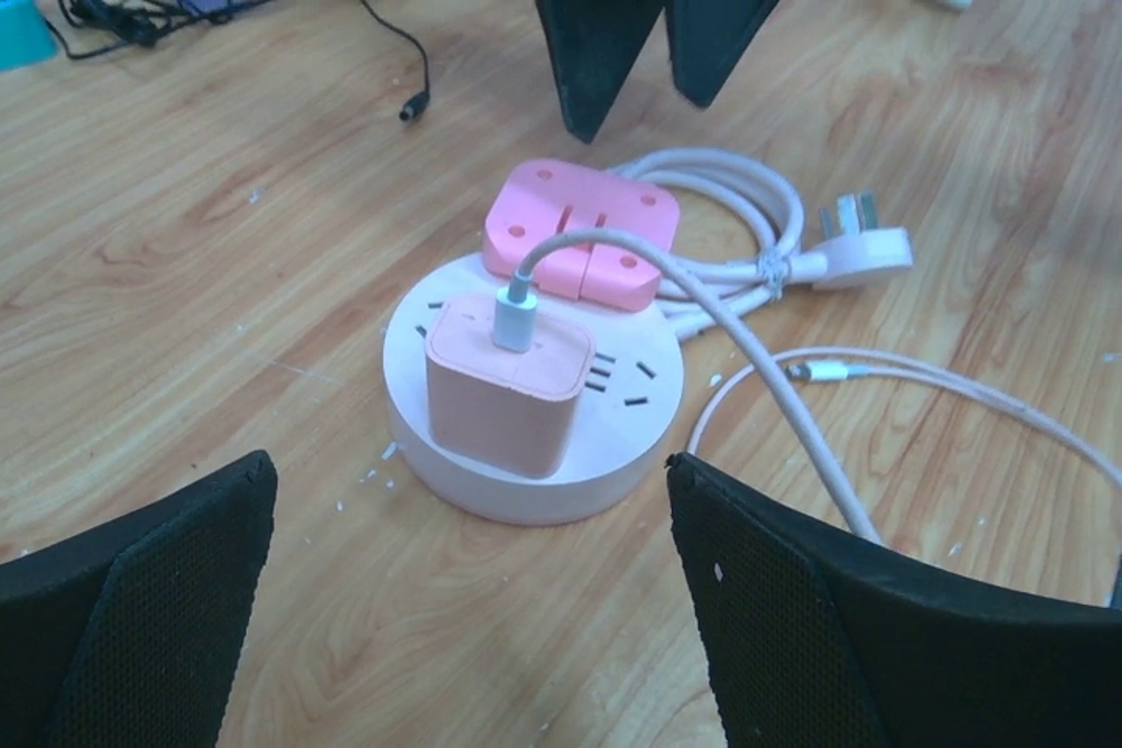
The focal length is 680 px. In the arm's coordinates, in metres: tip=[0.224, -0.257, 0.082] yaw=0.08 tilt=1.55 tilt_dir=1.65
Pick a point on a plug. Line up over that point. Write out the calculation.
Plug: at (504, 393)
Going straight down, the gripper lands at: (469, 591)
Offset right in the picture: about 0.008 m
Offset up in the picture: about 0.024 m
Picture right, in the arm's axes = (cos(yaw), sin(yaw)) = (cos(0.08), sin(0.08)) = (0.997, 0.080)
Picture up, in the arm's axes = (-sin(yaw), cos(yaw)) = (-0.080, 0.997)
Move = offset right * picture right + offset up * picture up = 0.008 * (0.997, 0.080) + 0.024 * (-0.080, 0.997) = (0.006, 0.025) m
New position = tip + move = (0.224, -0.257) + (0.006, 0.025) = (0.230, -0.232) m
Length of the move = sqrt(0.006^2 + 0.025^2) = 0.026 m
Lined up before the move (within 0.02 m)? 0.026 >= 0.02, so no
